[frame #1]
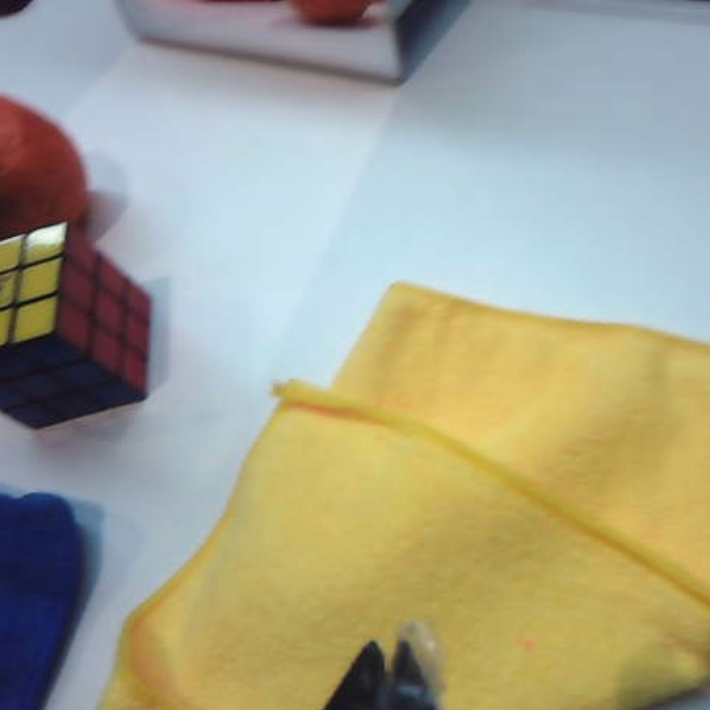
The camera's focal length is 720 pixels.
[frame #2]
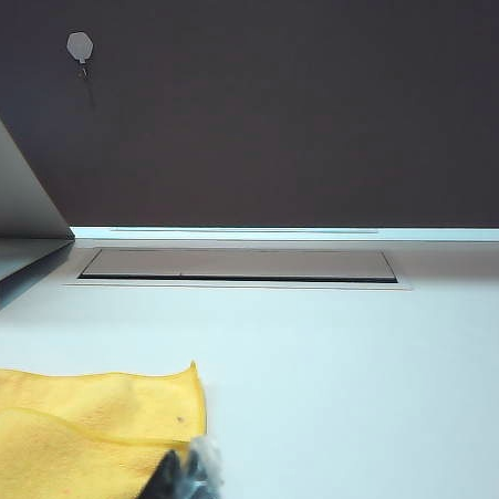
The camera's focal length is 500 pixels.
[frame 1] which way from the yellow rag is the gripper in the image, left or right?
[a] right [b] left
b
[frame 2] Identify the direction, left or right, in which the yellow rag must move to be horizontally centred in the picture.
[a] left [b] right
b
